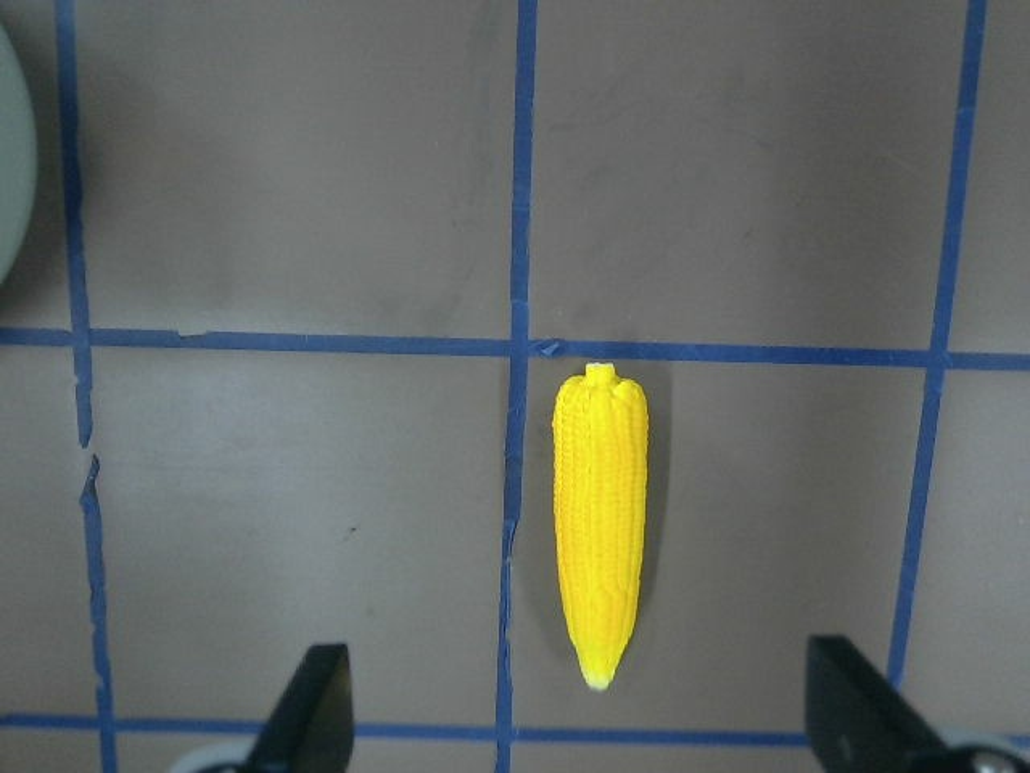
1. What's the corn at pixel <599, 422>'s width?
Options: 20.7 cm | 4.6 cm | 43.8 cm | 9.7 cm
4.6 cm
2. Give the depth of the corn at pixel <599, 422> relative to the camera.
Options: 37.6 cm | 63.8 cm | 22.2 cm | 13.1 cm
37.6 cm
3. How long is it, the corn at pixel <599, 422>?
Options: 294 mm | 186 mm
186 mm
